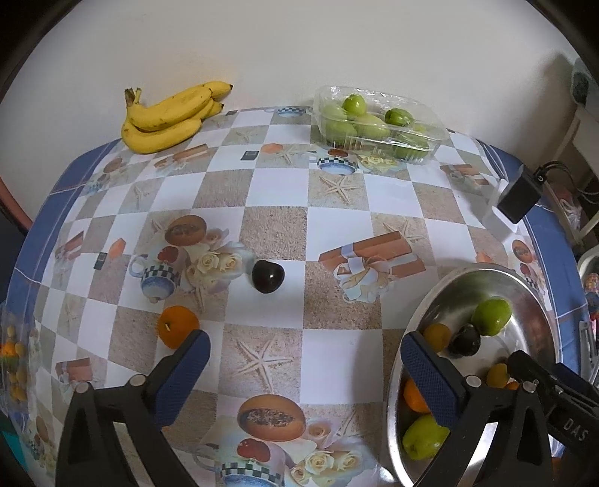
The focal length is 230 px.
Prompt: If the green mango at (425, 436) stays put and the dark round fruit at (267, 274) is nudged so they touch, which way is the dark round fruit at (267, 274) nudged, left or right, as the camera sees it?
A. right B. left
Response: A

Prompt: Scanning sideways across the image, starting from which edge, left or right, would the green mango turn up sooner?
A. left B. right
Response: B

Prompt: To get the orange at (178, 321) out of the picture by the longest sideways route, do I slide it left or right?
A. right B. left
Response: A

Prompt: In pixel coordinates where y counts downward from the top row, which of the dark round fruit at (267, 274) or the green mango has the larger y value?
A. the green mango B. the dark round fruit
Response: A

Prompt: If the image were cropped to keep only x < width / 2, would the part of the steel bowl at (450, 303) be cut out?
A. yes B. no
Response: A

